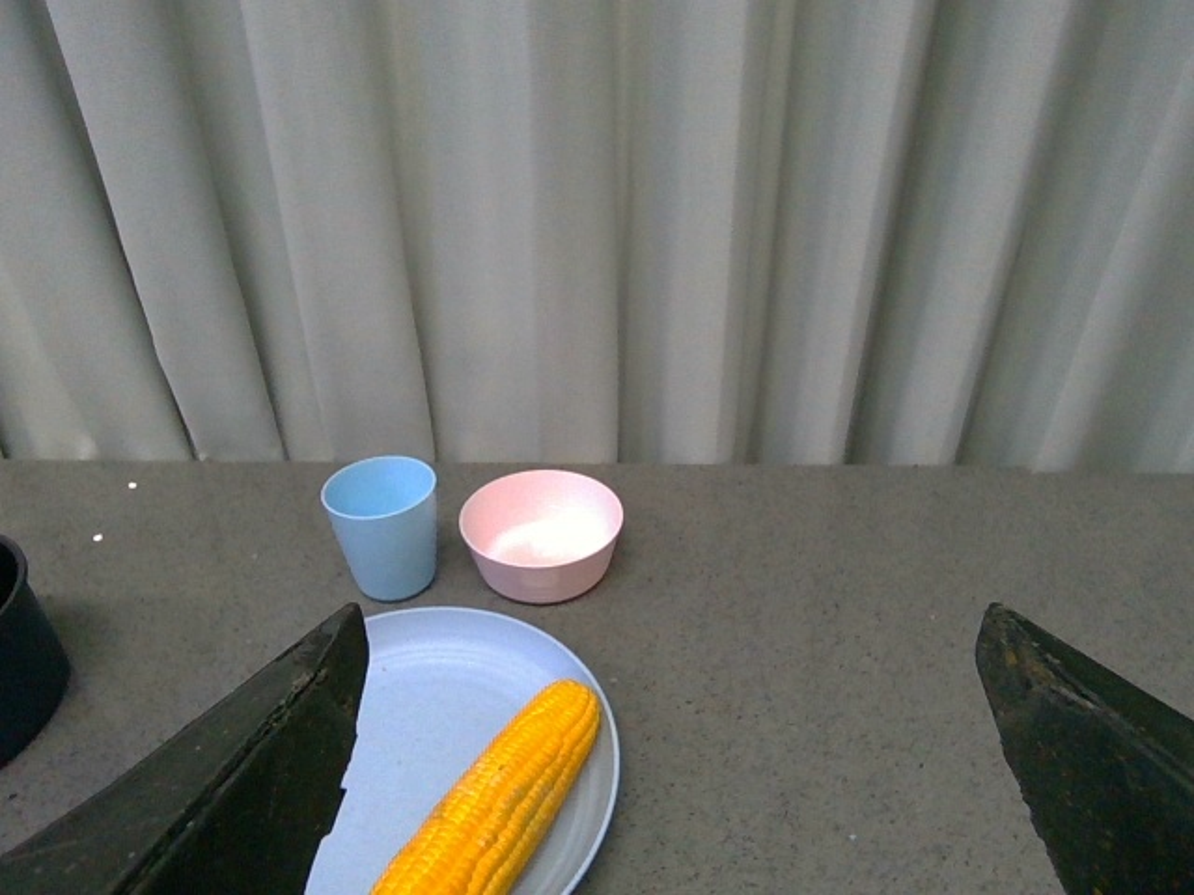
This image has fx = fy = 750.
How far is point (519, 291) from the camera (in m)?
0.62
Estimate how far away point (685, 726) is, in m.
0.44
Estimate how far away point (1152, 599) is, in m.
0.53
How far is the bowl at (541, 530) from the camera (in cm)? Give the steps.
Real span ≈ 11.5 cm
Opposite edges: (463, 537), (616, 537)
Span in the image = 616 − 463 = 153 px
Depth = focal length × real span ÷ span in the image = 750 × 11.5 ÷ 153 = 56.4 cm
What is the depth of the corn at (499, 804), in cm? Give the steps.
Real span ≈ 4.6 cm
Opposite edges: (463, 776), (540, 838)
Span in the image = √((540 − 463)² + (838 − 776)²) = 99 px
Depth = focal length × real span ÷ span in the image = 750 × 4.6 ÷ 99 = 34.8 cm
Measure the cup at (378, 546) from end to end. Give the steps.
Real span ≈ 10.4 cm
Opposite edges: (378, 457), (378, 599)
Span in the image = 599 − 457 = 142 px
